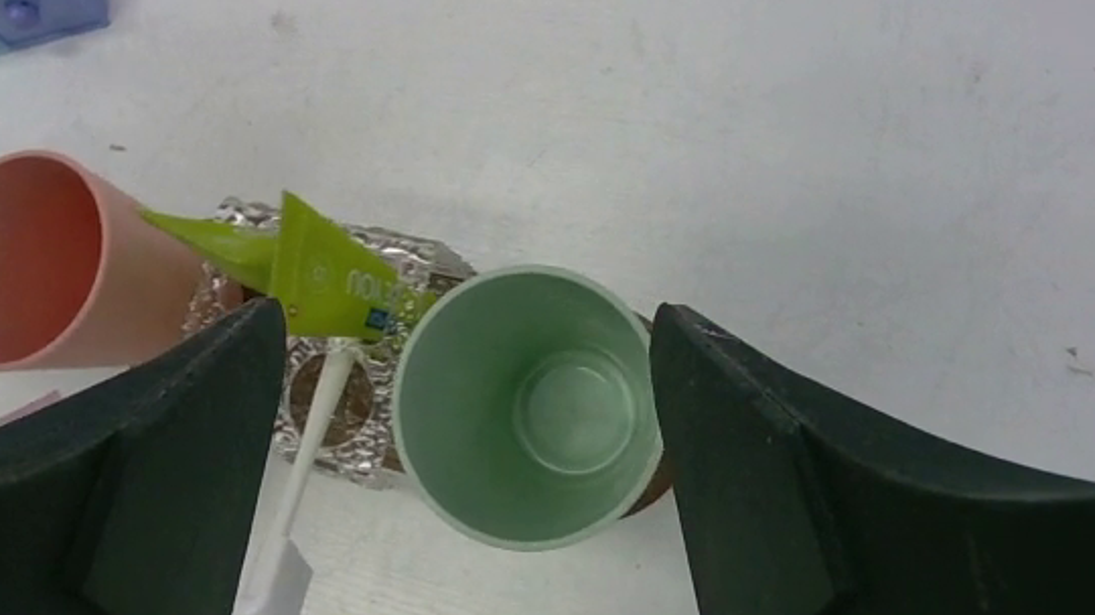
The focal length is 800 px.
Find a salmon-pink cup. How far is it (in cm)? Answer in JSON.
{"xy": [45, 272], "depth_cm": 36.8}
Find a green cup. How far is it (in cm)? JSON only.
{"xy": [528, 435], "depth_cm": 37.2}
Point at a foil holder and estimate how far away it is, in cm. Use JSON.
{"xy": [359, 455], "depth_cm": 30.6}
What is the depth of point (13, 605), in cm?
6.3
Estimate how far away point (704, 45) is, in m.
0.425
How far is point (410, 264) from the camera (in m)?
0.315
